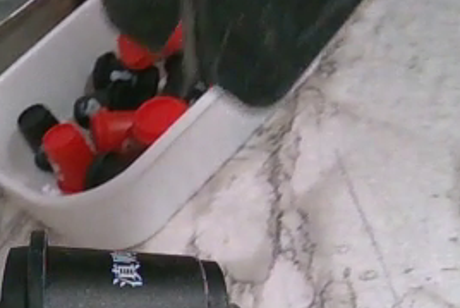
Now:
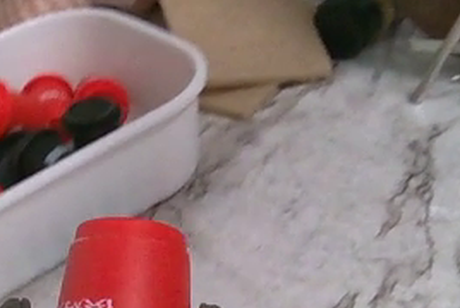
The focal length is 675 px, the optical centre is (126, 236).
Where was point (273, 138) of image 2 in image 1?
[376, 12]
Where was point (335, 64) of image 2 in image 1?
out of view
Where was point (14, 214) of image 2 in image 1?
[211, 112]
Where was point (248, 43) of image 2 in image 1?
out of view
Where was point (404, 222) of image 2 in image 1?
out of view
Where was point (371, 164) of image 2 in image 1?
out of view
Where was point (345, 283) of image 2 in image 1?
out of view
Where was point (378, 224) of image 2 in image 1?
out of view
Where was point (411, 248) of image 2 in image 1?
out of view
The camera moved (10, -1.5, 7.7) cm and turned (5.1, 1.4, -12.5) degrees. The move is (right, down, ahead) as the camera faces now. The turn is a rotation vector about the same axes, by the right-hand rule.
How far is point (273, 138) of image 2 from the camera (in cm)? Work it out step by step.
Same point in image 1: (376, 12)
Lens distortion: small
Without the rotation = (376, 12) rotated by (-5.1, -1.4, 12.5) degrees = (387, 133)
Parallax in x = 387 - 273 = 114 px
Pixels from centre = 387 - 126 = 261 px
Depth = (focal length · move right - pixels from centre · move ahead) / parallax = (675 · 10 - 261 · 7.7) / 114 = (6750 - 2009.7) / 114 = 4740.3 / 114 = 41.6 cm
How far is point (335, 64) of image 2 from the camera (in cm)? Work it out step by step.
Same point in image 1: out of view, so can't triangulate
Depth by eye ≈ 45.4 cm
